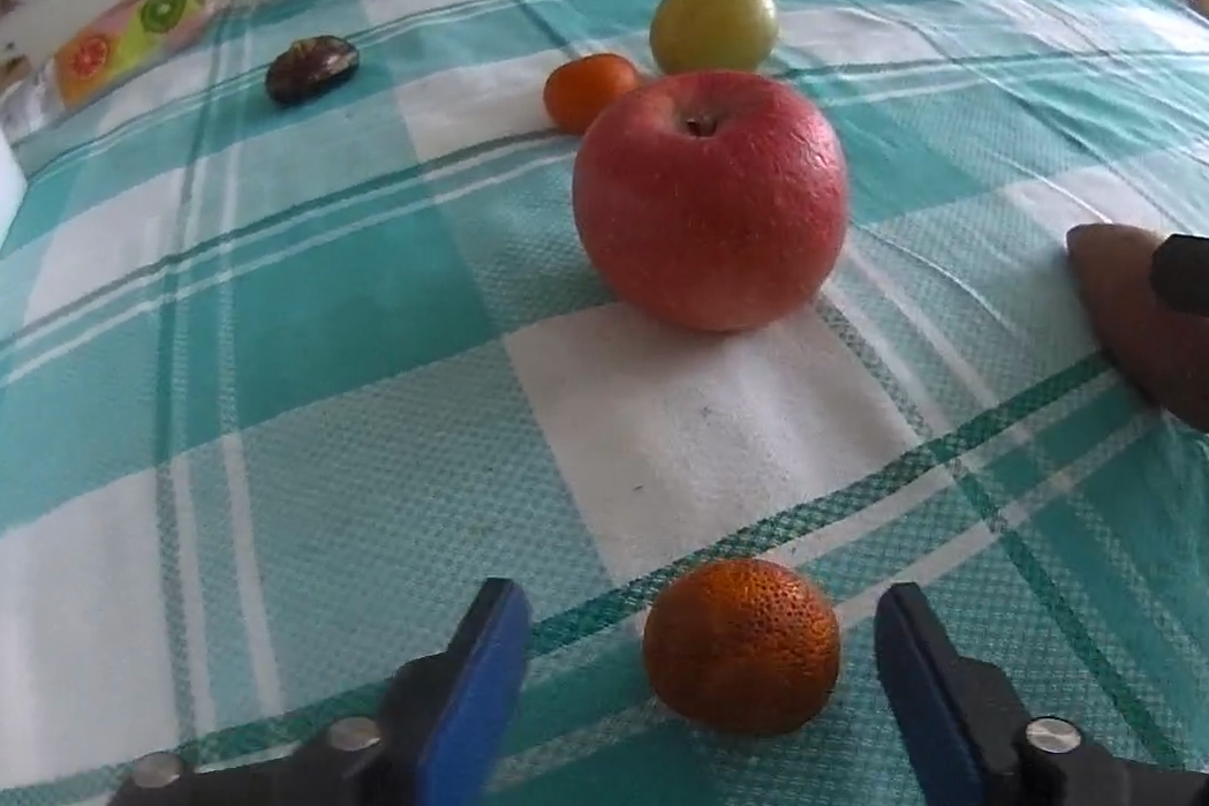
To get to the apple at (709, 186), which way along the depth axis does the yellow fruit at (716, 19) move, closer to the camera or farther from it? closer
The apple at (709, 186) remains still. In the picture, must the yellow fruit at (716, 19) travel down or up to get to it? down
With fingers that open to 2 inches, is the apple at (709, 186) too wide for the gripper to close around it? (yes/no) yes
